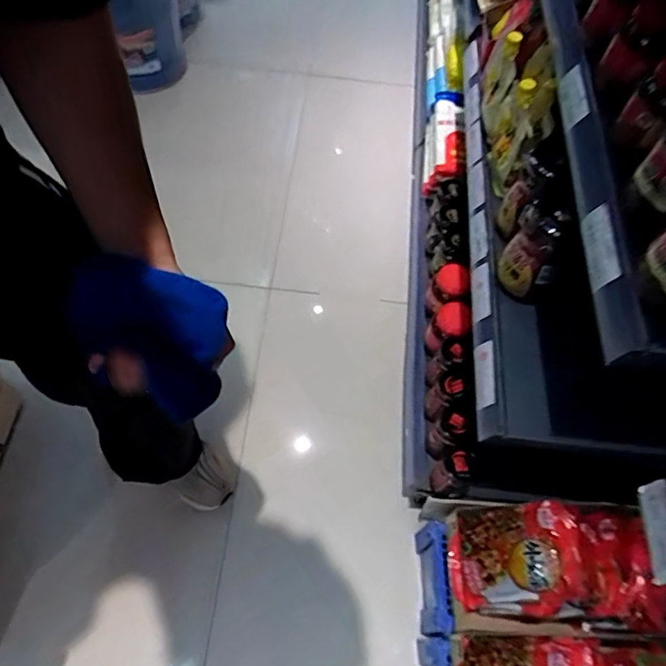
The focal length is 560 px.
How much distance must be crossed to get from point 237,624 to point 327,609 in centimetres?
15.9

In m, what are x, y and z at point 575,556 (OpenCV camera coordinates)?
(0.336, 0.309, 0.773)

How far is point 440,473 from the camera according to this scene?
2.944ft

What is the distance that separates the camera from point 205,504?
1.048 m

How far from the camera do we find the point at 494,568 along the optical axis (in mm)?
809

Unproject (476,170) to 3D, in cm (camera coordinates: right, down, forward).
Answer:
(28.4, -32.2, 110.9)

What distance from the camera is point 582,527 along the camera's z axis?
81.3 centimetres

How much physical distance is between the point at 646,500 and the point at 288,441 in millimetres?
2030

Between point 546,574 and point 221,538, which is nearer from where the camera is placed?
point 546,574

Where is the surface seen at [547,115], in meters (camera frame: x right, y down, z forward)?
(0.367, -0.370, 0.955)

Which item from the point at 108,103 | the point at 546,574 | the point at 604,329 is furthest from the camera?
the point at 546,574

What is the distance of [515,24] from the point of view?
115.8 centimetres

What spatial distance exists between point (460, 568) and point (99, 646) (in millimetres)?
615

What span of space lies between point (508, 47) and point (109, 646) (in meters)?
1.289

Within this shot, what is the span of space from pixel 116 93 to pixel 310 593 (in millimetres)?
887

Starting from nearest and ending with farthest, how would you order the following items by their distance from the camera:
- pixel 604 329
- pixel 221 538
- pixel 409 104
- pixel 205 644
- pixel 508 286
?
1. pixel 604 329
2. pixel 508 286
3. pixel 205 644
4. pixel 221 538
5. pixel 409 104

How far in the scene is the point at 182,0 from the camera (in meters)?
1.918

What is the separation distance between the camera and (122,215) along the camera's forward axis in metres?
0.469

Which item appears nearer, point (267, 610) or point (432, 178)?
point (267, 610)

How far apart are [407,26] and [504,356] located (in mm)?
1993

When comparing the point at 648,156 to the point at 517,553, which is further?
the point at 517,553

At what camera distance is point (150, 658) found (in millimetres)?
932

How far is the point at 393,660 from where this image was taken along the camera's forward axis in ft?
3.146
